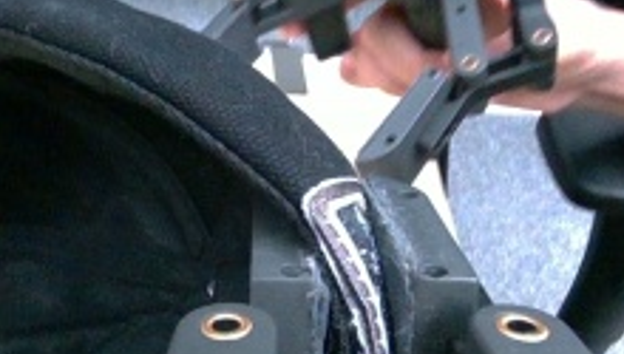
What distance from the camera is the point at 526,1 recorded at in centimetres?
21.1

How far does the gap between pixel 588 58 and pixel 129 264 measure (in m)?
0.224

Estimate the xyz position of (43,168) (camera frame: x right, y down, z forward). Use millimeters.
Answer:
(-70, -2, 157)

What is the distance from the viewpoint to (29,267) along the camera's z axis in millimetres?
162

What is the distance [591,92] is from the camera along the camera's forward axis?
301 millimetres

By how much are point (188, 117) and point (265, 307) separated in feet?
0.094

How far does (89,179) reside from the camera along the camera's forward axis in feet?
0.524

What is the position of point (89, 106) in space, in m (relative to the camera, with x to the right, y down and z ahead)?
(-0.051, -0.016, 0.140)

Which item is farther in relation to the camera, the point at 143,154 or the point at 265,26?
the point at 265,26

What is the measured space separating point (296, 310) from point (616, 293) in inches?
19.22

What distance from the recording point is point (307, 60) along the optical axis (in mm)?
409

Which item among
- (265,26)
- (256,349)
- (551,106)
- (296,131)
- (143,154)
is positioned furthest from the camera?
(551,106)

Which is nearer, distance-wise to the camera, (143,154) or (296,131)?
(296,131)

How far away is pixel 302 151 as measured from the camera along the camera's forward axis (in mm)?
88

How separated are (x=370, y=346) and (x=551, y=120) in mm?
347

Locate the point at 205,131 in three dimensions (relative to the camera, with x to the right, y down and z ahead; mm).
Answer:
(-15, -6, 86)

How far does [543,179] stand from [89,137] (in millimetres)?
1287

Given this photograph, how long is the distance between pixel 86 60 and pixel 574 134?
1.165 feet

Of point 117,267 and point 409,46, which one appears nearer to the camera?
point 117,267

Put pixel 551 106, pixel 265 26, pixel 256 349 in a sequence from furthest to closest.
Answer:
1. pixel 551 106
2. pixel 265 26
3. pixel 256 349

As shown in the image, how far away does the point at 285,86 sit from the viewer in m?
0.386

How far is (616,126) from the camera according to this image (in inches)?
15.48

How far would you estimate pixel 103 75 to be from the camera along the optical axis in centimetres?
8.6
